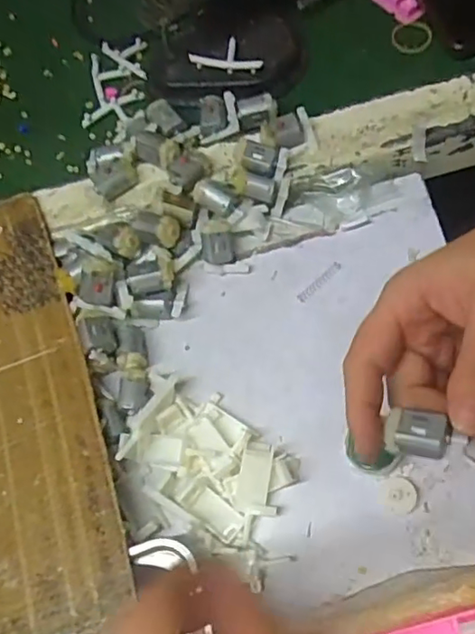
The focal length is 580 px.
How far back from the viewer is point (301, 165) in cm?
40.6

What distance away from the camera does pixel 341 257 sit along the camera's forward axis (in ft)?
1.276

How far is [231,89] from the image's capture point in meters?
0.441

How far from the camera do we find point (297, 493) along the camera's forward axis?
1.098ft

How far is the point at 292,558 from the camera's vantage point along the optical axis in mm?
320

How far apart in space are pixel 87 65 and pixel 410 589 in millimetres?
445

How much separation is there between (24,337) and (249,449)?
159 mm

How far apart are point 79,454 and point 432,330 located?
20.9 cm

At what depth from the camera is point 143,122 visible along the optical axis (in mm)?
450

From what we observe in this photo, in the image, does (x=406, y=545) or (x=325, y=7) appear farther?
(x=325, y=7)

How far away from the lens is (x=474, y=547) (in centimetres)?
30.1

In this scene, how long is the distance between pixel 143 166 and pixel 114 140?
0.047 m

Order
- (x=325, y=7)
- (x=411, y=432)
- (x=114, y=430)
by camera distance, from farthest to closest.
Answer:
(x=325, y=7), (x=114, y=430), (x=411, y=432)

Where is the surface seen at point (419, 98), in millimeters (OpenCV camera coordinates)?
(131, -153, 411)

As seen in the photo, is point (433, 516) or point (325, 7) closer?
point (433, 516)

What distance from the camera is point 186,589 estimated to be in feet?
0.674

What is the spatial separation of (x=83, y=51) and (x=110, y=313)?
0.236m

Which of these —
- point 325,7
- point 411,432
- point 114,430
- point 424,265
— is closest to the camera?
point 411,432

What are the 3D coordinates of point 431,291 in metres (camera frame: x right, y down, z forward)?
(0.086, -0.011, 0.246)

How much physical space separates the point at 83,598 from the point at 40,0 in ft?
1.541

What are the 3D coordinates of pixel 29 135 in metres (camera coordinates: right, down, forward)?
(-0.151, -0.132, 0.480)

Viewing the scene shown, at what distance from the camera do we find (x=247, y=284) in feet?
1.302

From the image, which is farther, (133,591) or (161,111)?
(161,111)
